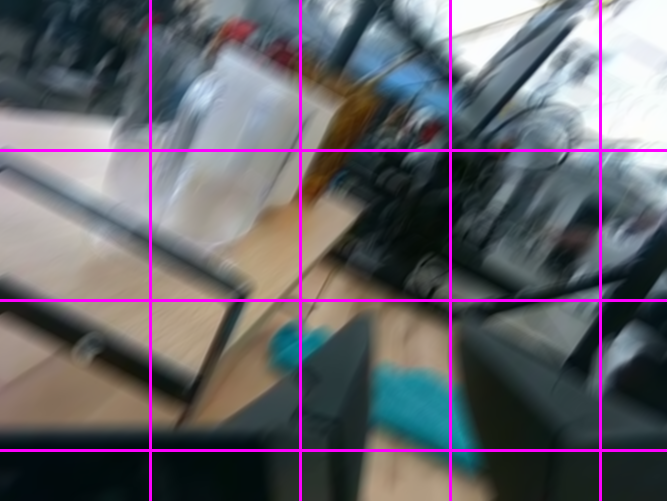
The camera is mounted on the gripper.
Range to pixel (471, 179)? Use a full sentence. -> The z-distance from the camera to pixel (471, 179) is 23.7 inches.
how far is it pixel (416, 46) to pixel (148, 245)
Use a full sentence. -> The segment joining pixel (416, 46) and pixel (148, 245) has a length of 48.9 inches.
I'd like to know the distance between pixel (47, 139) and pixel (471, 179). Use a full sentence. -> A straight line from pixel (47, 139) to pixel (471, 179) would be 19.1 inches long.
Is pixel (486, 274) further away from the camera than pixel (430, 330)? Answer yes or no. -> Yes.
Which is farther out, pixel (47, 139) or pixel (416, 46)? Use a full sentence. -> Between pixel (416, 46) and pixel (47, 139), the one that lies farther from the camera is pixel (416, 46).
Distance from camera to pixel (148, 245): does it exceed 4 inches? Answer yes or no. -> Yes.
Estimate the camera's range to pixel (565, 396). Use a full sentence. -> The range from the camera to pixel (565, 396) is 2.5 inches.
